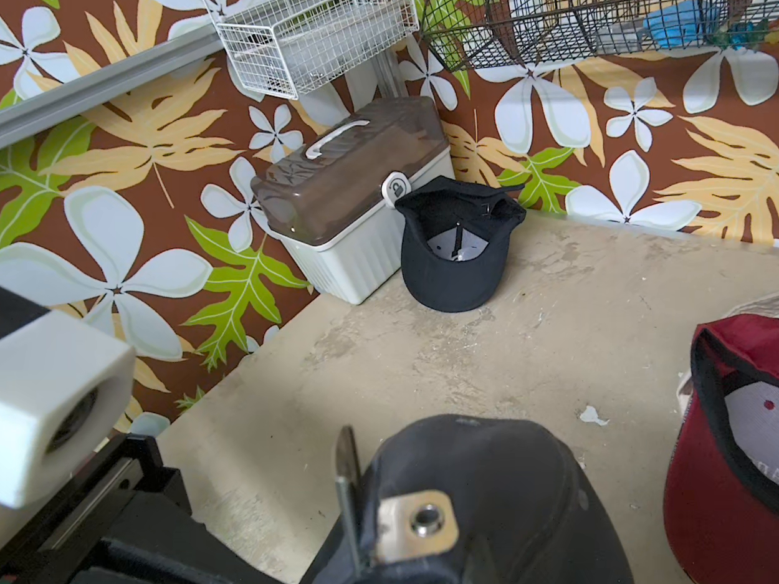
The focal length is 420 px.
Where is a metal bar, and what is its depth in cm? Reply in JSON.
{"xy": [20, 118], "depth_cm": 48.5}
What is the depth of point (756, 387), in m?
0.387
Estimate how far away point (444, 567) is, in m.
0.081
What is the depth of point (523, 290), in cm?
65.2
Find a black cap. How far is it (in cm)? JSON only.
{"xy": [461, 217], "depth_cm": 75.6}
